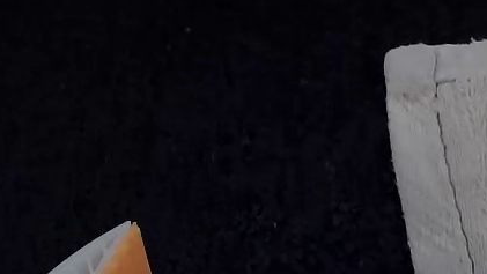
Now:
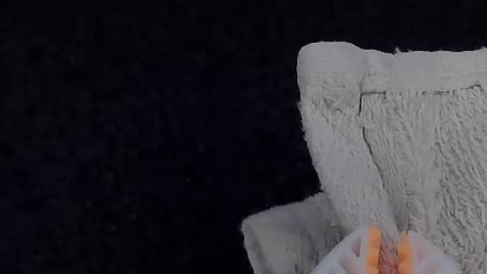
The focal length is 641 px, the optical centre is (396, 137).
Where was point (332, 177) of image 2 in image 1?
moved
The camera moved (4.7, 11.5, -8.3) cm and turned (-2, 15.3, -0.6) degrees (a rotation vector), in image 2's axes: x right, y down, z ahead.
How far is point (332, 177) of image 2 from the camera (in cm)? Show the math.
In image 1: it moved, so can't triangulate
Estimated depth ~ 14.7 cm
